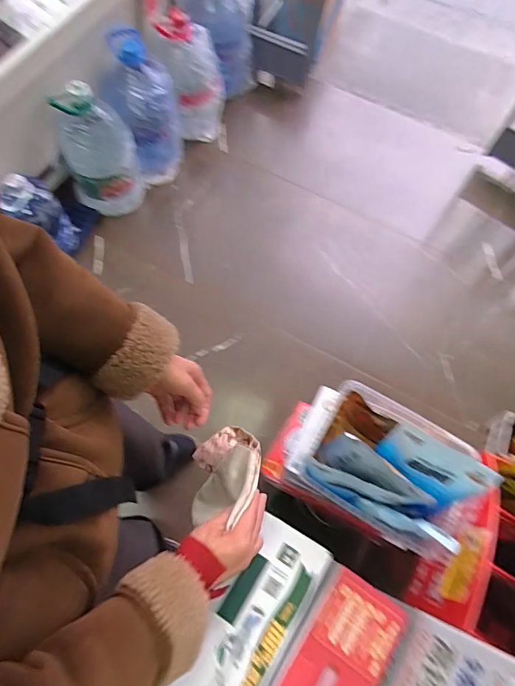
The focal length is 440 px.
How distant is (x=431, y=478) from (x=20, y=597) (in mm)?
512

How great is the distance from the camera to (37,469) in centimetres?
39.9

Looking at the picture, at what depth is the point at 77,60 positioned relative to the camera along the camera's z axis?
123.9 centimetres

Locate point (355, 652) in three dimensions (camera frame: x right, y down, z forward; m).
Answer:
(0.125, 0.393, 0.562)

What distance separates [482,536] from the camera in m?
0.677

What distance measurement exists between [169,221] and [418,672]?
139.3 cm

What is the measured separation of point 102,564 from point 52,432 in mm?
142

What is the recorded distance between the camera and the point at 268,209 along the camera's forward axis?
1.664 meters

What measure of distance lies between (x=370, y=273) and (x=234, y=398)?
0.658 m

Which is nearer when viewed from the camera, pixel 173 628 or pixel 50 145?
pixel 173 628

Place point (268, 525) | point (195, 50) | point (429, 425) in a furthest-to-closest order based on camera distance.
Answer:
1. point (195, 50)
2. point (429, 425)
3. point (268, 525)

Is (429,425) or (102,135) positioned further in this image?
(102,135)

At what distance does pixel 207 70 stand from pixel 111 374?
55.25 inches

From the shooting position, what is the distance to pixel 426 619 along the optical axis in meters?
0.547

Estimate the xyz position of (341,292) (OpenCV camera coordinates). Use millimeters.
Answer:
(296, -177, 1554)

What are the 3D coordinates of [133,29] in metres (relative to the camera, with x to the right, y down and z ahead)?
(-0.386, -0.974, 1.374)

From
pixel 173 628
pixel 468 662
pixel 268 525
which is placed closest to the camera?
pixel 173 628

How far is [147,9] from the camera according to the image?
1.372 meters

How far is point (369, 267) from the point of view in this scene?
5.229 feet

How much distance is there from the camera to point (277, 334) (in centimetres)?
151.3

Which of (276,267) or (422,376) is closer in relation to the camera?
(422,376)

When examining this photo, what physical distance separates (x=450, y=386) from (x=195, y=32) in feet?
4.631

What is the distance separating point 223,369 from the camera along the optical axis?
1468 mm
